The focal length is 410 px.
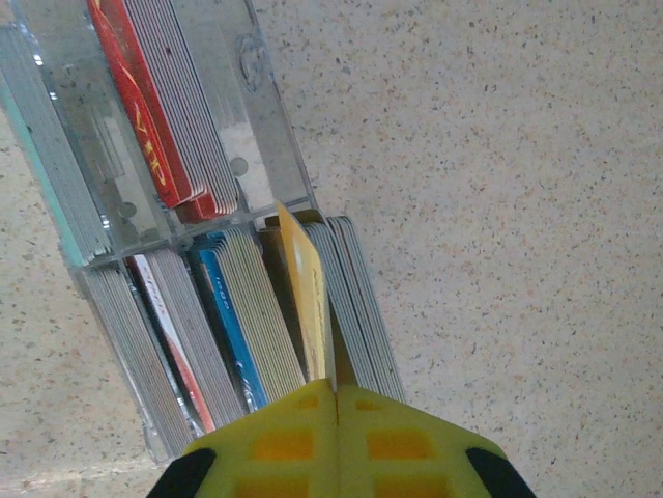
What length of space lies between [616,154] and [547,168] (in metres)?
0.065

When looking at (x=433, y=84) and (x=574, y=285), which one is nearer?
(x=433, y=84)

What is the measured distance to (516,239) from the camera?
27.6 cm

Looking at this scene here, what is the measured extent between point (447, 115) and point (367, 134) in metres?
0.055

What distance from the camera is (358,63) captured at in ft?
0.765

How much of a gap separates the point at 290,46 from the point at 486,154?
13.9 cm

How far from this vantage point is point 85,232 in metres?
0.144

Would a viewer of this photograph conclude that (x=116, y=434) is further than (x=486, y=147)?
No

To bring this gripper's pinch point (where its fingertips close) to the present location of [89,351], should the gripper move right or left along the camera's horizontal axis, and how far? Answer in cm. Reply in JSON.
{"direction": "left", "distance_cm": 12.5}

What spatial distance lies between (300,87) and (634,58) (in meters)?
0.253

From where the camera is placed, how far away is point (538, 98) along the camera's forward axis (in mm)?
272

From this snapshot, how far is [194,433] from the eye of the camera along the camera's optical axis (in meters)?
0.152

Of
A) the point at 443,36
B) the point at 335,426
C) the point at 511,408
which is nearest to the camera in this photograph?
the point at 335,426

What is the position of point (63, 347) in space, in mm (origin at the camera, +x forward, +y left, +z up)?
(201, 135, -47)

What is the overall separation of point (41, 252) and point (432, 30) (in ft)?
0.814

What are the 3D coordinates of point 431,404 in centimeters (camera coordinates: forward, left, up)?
(26.7, -6.5, -10.0)

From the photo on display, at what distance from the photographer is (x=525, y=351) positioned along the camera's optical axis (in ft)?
0.940

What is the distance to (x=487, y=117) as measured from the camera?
10.29 inches

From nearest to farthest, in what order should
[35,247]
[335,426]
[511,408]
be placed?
[335,426], [35,247], [511,408]

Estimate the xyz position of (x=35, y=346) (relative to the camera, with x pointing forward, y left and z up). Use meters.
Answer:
(0.198, 0.147, -0.046)

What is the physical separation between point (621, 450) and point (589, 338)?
0.341 ft

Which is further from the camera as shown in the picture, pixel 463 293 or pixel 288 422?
pixel 463 293

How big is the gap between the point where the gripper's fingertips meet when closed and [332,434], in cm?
2.6

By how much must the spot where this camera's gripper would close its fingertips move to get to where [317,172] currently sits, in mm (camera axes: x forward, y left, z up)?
(139, 10, 80)

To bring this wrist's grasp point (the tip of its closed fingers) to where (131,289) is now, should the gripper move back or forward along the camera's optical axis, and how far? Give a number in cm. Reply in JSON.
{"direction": "forward", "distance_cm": 5.0}

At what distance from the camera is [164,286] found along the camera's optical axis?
140mm

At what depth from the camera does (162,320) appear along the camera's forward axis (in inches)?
5.62
